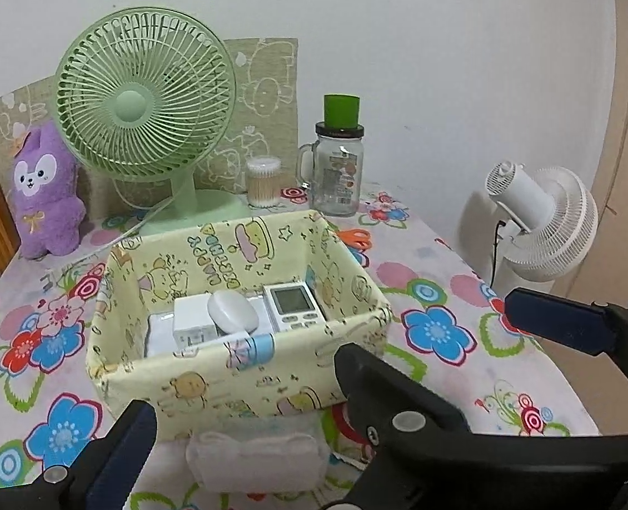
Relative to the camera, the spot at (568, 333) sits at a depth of 0.112 meters.
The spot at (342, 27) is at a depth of 0.514 meters.
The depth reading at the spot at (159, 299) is 0.310 meters.
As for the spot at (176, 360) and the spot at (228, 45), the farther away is the spot at (228, 45).
